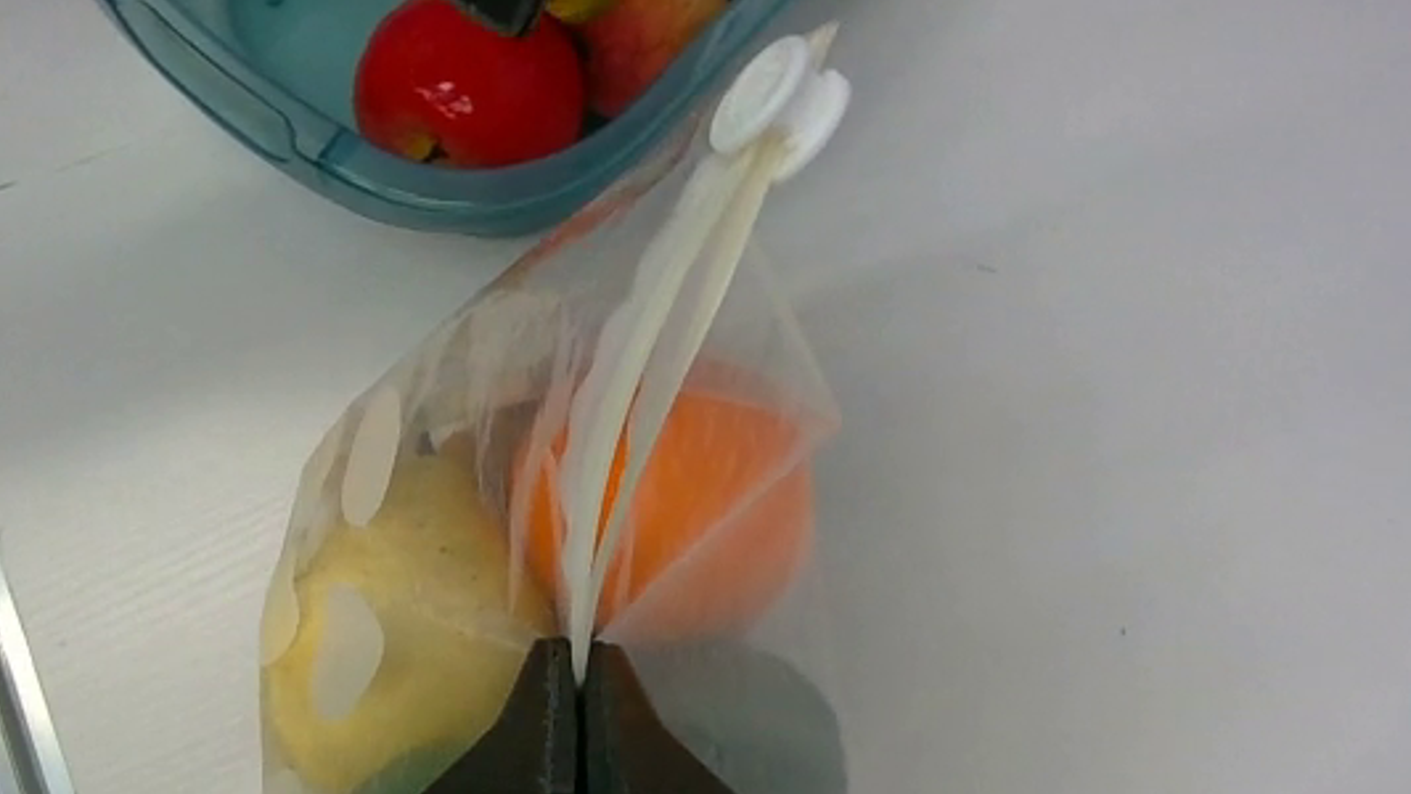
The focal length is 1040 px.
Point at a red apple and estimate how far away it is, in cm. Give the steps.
Pixel: (456, 93)
Edge pixels: (361, 63), (584, 110)
Apparent size = √((584 - 361)² + (110 - 63)²) = 228 px
Physical size ≈ 7.7 cm
Distance from the camera = focal length · physical size / apparent size = 1040 · 7.7 / 228 = 35.1 cm
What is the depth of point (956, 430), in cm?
39.3
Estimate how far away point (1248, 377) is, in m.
0.396
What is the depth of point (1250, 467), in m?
0.390
